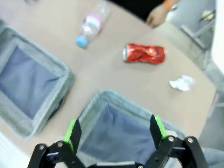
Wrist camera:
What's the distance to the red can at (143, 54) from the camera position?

0.350 meters

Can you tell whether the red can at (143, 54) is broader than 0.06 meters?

no

